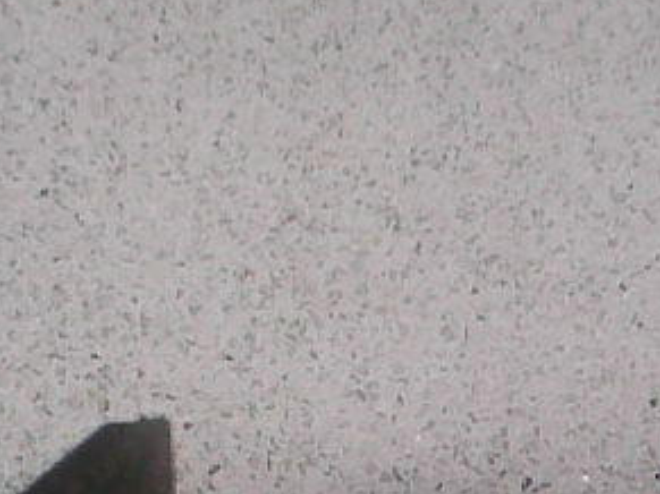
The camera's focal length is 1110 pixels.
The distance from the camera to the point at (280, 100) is 32.8 cm.
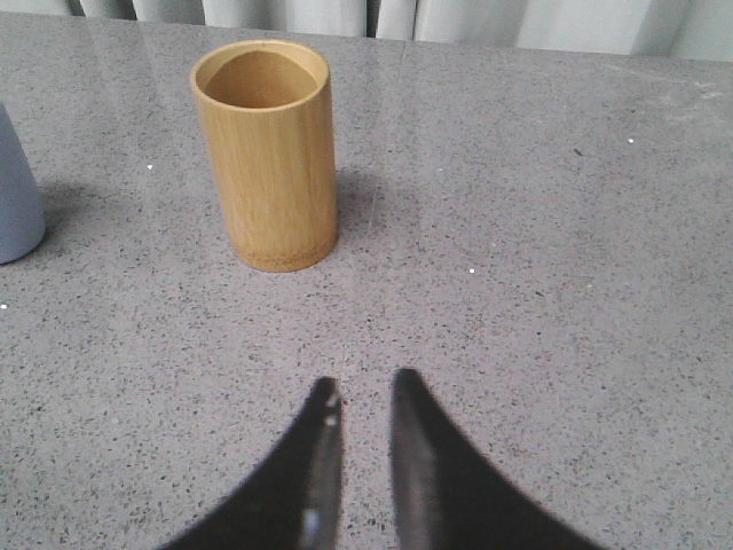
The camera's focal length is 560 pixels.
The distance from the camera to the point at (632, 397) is 32.9 cm.
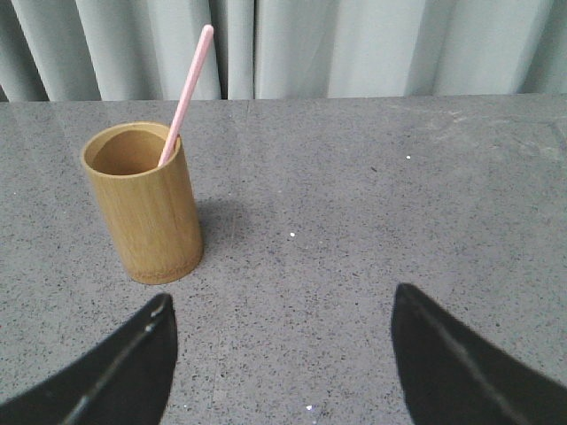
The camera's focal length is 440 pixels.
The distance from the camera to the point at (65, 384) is 7.3 cm.
